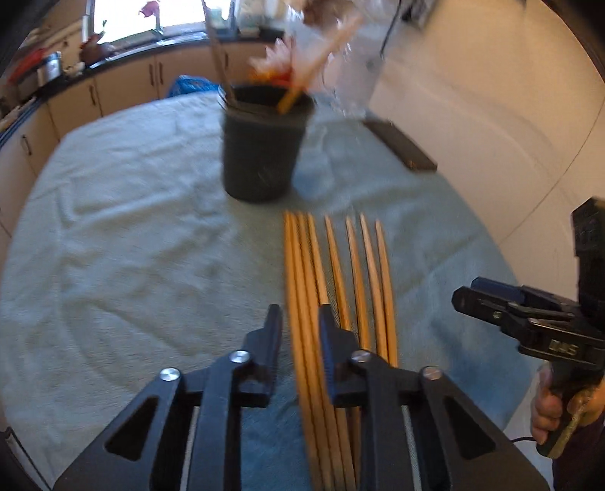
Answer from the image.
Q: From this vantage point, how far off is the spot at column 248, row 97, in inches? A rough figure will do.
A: approximately 7 in
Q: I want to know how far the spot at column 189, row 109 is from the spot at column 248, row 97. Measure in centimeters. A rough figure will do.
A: approximately 24 cm
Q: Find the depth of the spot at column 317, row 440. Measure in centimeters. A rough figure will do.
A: approximately 12 cm
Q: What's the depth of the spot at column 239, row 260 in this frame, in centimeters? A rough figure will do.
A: approximately 19 cm
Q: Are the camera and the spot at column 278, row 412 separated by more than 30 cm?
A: no
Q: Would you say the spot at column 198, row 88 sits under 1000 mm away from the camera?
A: yes
